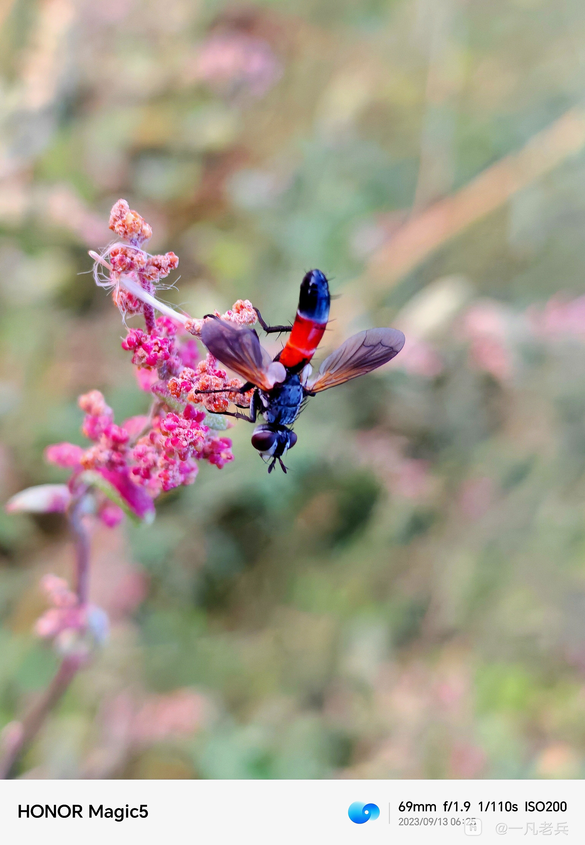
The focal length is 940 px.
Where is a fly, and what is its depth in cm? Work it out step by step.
Position in the image: (294, 364)
Opposite edges: (230, 415), (395, 329)
Size in the image = √((395 - 230)² + (415 - 329)²) = 186 px
Actual size ≈ 1.0 cm
Depth = focal length × actual size / size in the image = 940 × 1.0 / 186 = 5.1 cm
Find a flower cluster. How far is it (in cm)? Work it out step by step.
Position in the image: (170, 389)
Opposite edges: (68, 625), (173, 253)
Size in the image = √((173 - 68)² + (625 - 253)²) = 387 px
Actual size ≈ 1.9 cm
Depth = focal length × actual size / size in the image = 940 × 1.9 / 387 = 4.6 cm
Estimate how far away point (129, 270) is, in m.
0.046
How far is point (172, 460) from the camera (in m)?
0.046
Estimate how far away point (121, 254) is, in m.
0.045
